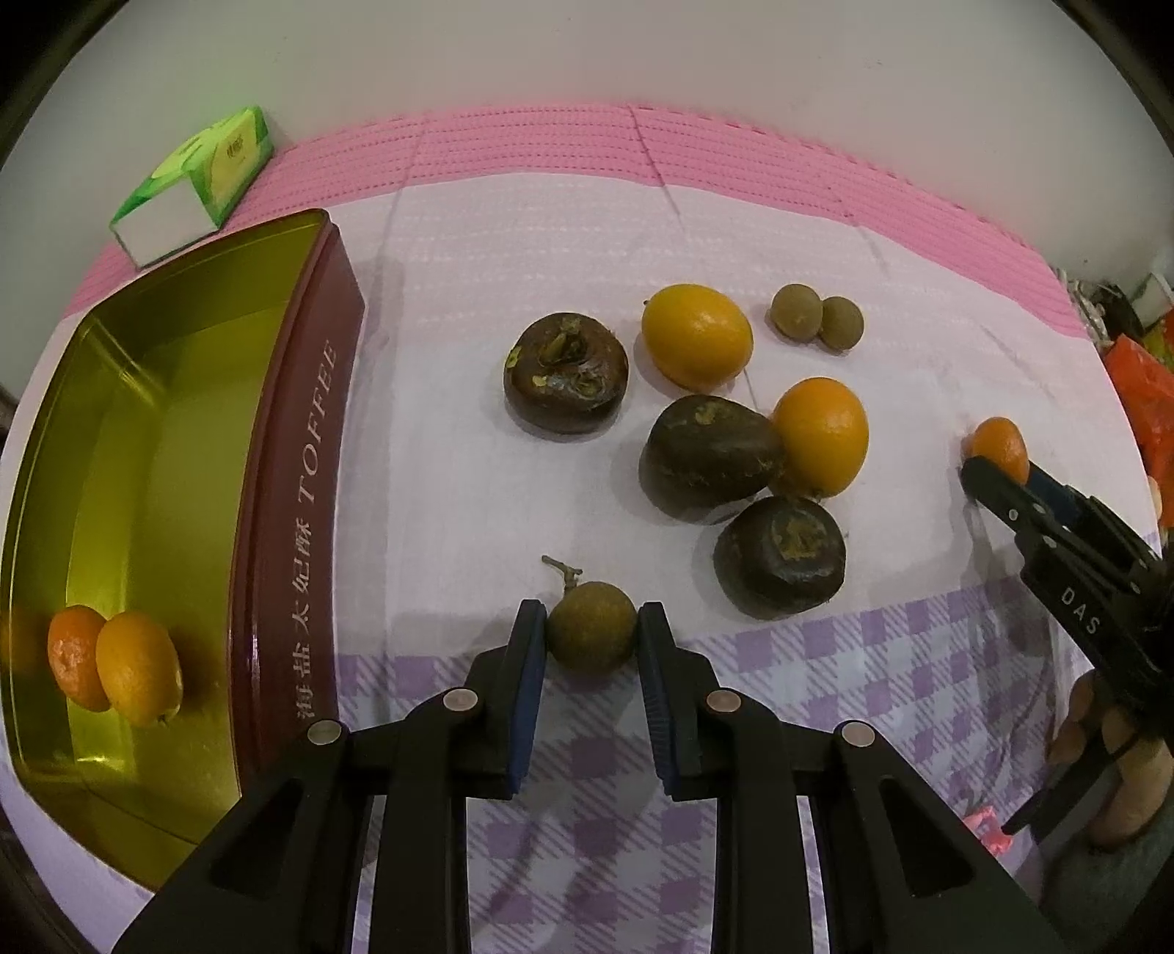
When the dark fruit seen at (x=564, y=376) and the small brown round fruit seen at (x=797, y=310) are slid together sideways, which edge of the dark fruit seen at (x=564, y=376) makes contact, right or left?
right
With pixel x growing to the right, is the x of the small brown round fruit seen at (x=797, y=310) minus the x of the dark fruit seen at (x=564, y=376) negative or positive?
positive
